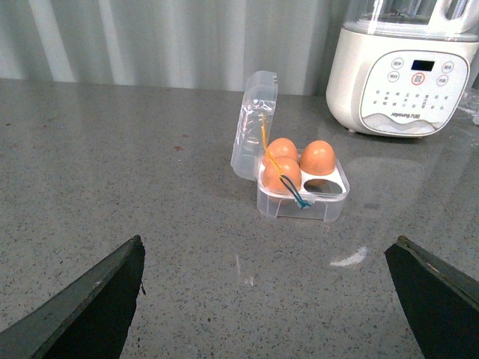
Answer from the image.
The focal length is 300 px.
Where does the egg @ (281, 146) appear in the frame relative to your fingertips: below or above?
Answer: In the frame, the egg @ (281, 146) is above the fingertips.
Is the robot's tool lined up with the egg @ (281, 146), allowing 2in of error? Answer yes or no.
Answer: no
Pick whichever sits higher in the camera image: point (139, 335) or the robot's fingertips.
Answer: The robot's fingertips are higher in the camera image.
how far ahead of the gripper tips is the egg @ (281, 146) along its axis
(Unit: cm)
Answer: I'd say 24.4cm.
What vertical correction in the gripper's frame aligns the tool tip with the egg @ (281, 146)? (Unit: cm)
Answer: You'd move 6.6cm down.
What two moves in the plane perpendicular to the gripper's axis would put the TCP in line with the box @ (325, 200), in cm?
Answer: You'd move 8.1cm to the right and 9.9cm down.
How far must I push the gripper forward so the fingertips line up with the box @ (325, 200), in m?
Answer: Close to 0.182m.
